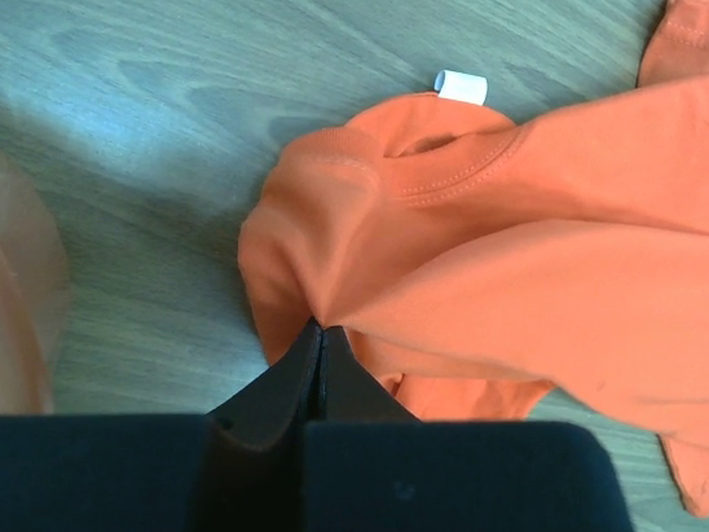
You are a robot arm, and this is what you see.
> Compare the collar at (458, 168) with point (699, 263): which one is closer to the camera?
the collar at (458, 168)
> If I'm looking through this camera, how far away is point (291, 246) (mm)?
182 millimetres
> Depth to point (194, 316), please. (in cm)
22.2 centimetres
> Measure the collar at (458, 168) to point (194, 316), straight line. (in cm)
13.8 centimetres
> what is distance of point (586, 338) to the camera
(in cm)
27.1 centimetres
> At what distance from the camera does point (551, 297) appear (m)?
0.251 metres
